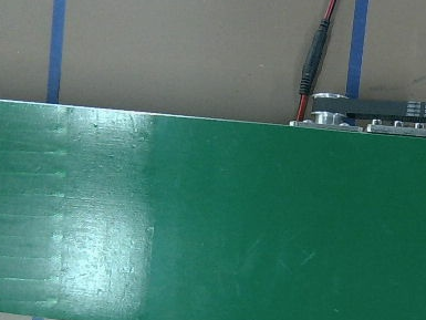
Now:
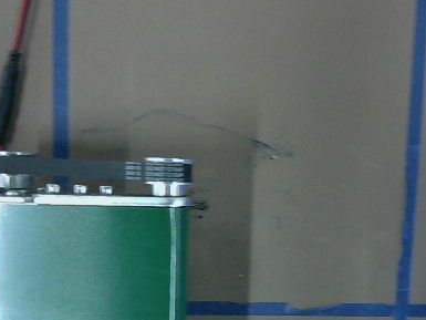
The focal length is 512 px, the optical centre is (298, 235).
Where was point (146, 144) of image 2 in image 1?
[422, 102]
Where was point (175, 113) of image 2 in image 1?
out of view
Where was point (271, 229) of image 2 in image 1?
out of view
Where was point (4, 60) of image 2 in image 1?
[317, 26]
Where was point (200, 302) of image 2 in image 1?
out of view
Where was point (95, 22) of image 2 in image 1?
out of view
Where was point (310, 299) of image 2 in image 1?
out of view
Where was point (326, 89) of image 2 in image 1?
out of view
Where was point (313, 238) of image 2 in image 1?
out of view
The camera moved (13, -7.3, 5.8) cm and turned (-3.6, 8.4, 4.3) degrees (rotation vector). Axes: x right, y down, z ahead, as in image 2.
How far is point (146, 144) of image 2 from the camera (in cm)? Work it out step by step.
Same point in image 1: (422, 102)
Lens distortion: small
Corrected for the turn = (422, 102) rotated by (3.6, -8.4, -4.3) degrees = (335, 64)
Shift in x = 335 - 146 = 189 px
Pixels from centre = 335 - 298 = 37 px
Depth = (focal length * move right - pixels from centre * move ahead) / shift = (512 * 13 - 37 * 5.8) / 189 = (6656 - 214.6) / 189 = 6441.4 / 189 = 34.1 cm
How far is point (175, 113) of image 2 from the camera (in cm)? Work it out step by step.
Same point in image 1: out of view, so can't triangulate
Depth: about 33.9 cm
